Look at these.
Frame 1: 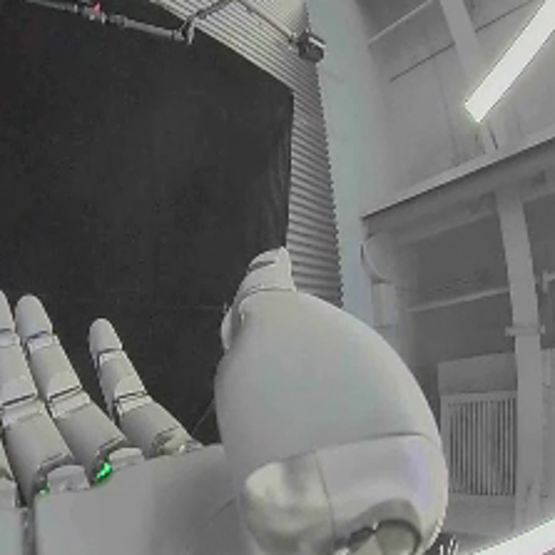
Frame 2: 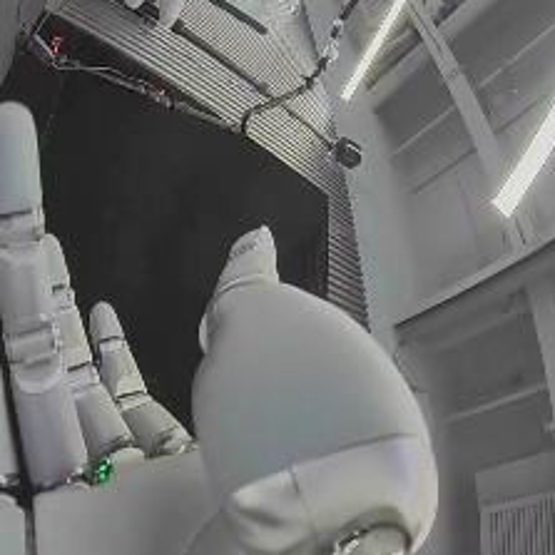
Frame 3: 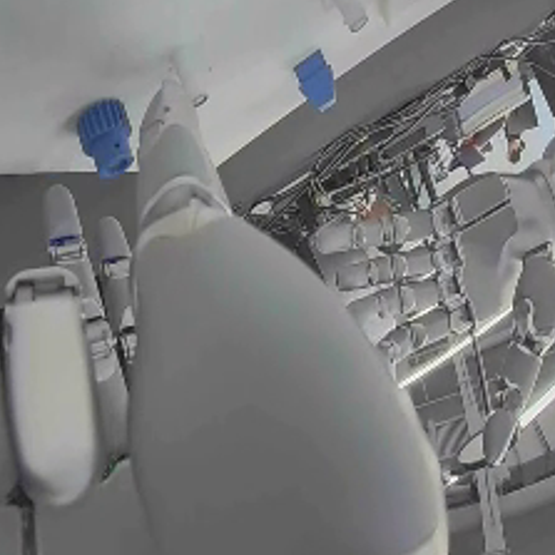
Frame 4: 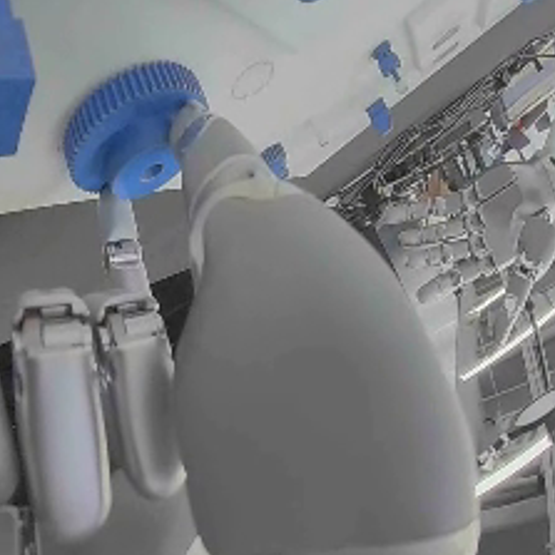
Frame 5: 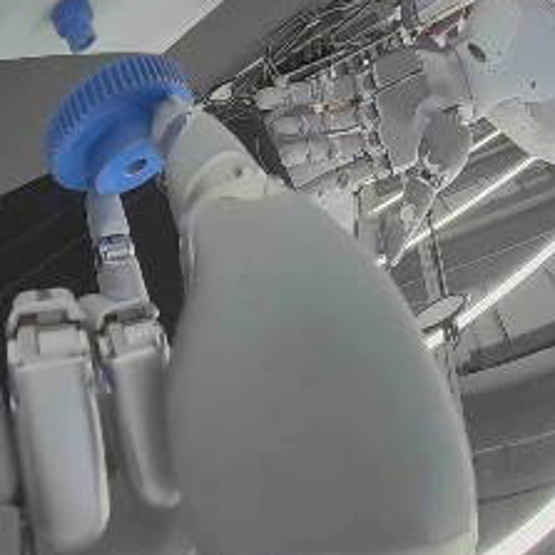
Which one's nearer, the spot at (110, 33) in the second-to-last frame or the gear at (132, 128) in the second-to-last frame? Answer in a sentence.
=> In the depth comparison of the spot at (110, 33) in the second-to-last frame and the gear at (132, 128) in the second-to-last frame, the closer one is the spot at (110, 33) in the second-to-last frame.
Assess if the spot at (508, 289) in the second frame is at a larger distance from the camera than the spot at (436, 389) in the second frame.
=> No
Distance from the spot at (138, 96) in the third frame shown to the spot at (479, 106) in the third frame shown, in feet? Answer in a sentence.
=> The spot at (479, 106) in the third frame shown and the spot at (138, 96) in the third frame shown are 2.9 feet apart.
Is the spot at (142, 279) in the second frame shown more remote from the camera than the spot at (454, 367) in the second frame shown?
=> No
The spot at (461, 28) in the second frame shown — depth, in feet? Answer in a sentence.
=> The range from the camera to the spot at (461, 28) in the second frame shown is 9.0 feet.
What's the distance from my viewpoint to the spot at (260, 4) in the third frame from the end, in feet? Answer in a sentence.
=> The spot at (260, 4) in the third frame from the end has a depth from the camera of 0.4 feet.
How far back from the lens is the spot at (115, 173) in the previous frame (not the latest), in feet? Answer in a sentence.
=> The depth of the spot at (115, 173) in the previous frame (not the latest) is 0.4 feet.
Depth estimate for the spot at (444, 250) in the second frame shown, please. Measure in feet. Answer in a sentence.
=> The distance from the camera to the spot at (444, 250) in the second frame shown is 9.2 feet.
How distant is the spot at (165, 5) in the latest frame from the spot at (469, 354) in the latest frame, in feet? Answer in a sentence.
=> The vector from the spot at (469, 354) in the latest frame to the spot at (165, 5) in the latest frame has a length of 14.4 feet.
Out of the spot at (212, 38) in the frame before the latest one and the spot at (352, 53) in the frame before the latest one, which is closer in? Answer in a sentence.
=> Of the spot at (212, 38) in the frame before the latest one and the spot at (352, 53) in the frame before the latest one, the lower depth value goes to the spot at (212, 38) in the frame before the latest one.
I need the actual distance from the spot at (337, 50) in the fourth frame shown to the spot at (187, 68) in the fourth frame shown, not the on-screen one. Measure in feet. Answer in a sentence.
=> The Euclidean distance from the spot at (337, 50) in the fourth frame shown to the spot at (187, 68) in the fourth frame shown measures 0.3 feet.
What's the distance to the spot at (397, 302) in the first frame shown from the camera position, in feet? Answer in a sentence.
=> The spot at (397, 302) in the first frame shown lies at roughly 7.4 feet from the camera.
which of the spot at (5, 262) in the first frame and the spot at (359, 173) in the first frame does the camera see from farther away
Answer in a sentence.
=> In terms of distance to the camera, between the spot at (5, 262) in the first frame and the spot at (359, 173) in the first frame the larger belongs to the spot at (359, 173) in the first frame.
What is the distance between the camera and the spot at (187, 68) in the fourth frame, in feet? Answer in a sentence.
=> From the lens, the spot at (187, 68) in the fourth frame is about 0.4 feet away.
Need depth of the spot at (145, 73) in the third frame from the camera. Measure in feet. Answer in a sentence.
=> The spot at (145, 73) in the third frame sits 0.4 feet from the camera.
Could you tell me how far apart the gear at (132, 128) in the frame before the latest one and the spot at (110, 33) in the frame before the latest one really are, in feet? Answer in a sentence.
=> Measured point to point, the gear at (132, 128) in the frame before the latest one and the spot at (110, 33) in the frame before the latest one are 0.1 feet apart.
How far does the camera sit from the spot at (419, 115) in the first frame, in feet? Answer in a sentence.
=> Along the camera's viewing axis, the spot at (419, 115) in the first frame is 8.9 feet out.
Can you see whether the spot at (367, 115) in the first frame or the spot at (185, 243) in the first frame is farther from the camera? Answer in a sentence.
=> Of the pair the spot at (367, 115) in the first frame and the spot at (185, 243) in the first frame, the one farther out is the spot at (367, 115) in the first frame.
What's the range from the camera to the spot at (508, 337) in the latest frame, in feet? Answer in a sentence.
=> The camera is separated from the spot at (508, 337) in the latest frame by 11.5 feet.
